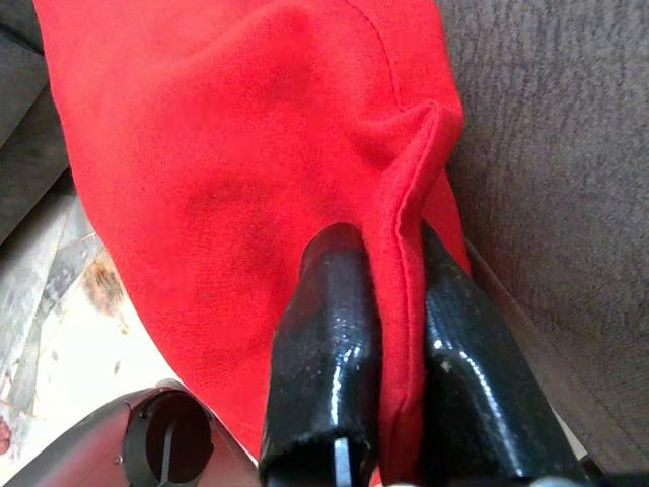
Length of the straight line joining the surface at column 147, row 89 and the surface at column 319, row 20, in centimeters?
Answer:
6 centimeters
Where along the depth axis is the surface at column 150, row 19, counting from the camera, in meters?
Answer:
0.13 meters
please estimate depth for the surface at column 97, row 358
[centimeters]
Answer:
84 centimeters
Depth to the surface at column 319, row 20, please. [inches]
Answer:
4 inches
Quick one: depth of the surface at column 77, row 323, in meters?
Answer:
0.90 meters
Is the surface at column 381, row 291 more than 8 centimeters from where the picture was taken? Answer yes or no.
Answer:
No
